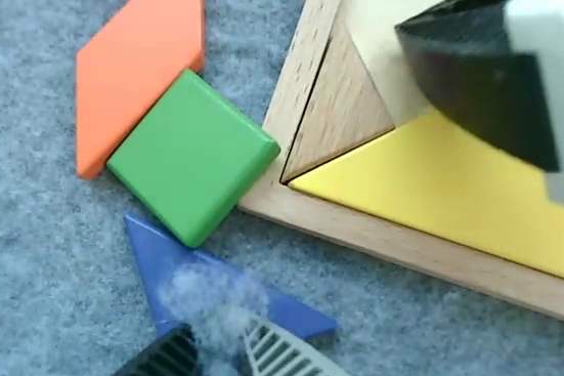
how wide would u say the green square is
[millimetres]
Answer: Approximately 34 millimetres.
